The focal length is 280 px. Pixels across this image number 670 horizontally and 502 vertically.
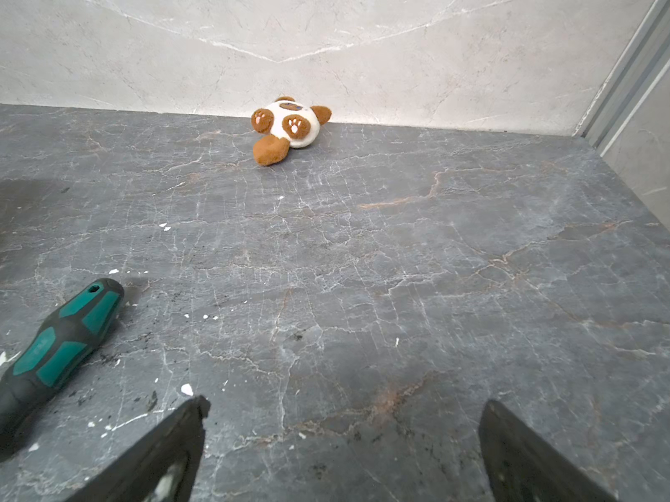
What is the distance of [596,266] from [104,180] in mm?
479

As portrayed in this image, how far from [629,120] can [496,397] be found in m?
0.406

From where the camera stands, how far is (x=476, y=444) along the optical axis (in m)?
0.151

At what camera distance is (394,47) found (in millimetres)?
359

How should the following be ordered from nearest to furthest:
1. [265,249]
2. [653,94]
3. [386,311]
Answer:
1. [386,311]
2. [265,249]
3. [653,94]

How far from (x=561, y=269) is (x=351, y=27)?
13.69 inches

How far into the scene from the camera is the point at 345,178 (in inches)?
12.21

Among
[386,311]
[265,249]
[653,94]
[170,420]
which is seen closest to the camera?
[170,420]

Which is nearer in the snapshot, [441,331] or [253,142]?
[441,331]

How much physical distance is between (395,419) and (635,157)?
0.436 m

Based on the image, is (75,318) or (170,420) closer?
(170,420)

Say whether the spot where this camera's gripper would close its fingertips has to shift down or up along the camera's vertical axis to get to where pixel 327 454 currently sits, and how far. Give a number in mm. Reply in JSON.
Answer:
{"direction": "down", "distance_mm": 51}

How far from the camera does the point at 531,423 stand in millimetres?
156

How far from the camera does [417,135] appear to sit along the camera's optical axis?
372 millimetres

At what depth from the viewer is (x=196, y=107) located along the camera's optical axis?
43.3 centimetres

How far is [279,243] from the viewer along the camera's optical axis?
0.250 m

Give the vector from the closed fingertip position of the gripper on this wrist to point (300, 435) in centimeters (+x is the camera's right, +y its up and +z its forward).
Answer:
(-2.5, -4.5, 6.3)

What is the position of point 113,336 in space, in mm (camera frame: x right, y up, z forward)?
(-149, -54, 200)

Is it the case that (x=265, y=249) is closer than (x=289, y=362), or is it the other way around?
(x=289, y=362)

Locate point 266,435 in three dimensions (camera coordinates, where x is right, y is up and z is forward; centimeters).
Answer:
(-3.7, -9.6, 15.9)

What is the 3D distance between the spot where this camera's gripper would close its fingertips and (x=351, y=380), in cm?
8.4

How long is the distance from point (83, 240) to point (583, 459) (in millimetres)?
386

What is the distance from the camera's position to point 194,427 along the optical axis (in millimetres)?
91

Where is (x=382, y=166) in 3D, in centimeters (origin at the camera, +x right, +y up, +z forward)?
(5.7, 9.2, 32.5)

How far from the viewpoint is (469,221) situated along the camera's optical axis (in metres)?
0.263

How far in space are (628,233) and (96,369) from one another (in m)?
0.440

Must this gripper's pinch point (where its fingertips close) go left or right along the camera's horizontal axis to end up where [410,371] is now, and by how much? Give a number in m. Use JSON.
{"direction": "right", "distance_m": 0.042}
